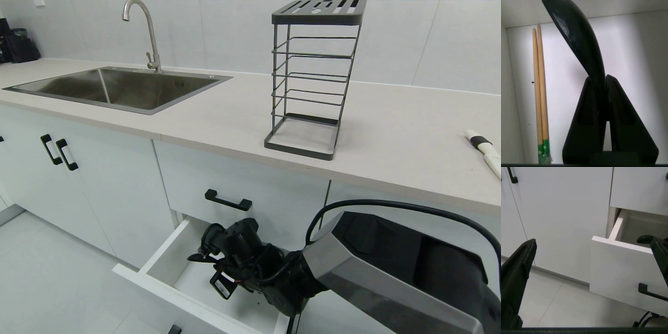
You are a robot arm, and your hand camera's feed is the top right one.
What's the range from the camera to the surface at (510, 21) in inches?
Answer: about 8.1 inches
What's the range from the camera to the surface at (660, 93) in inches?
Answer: about 7.3 inches
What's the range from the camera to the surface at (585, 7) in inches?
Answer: about 7.4 inches
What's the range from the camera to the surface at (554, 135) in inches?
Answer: about 8.0 inches
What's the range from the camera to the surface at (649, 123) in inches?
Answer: about 7.4 inches
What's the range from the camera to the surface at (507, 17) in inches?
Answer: about 7.8 inches
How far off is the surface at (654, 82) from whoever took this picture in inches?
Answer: about 7.4 inches
